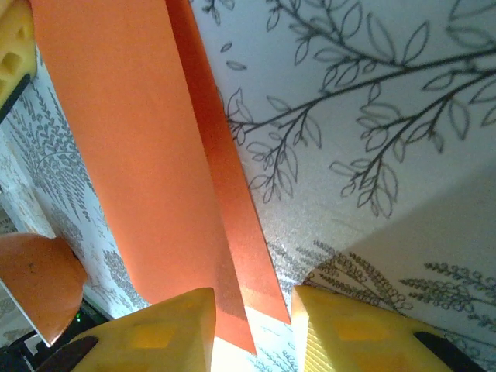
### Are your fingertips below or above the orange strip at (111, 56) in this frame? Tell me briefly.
In the frame, the fingertips are below the orange strip at (111, 56).

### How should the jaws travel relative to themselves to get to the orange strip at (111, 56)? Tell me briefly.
Should be 0.046 m left, 0.069 m up and 0.036 m forward.

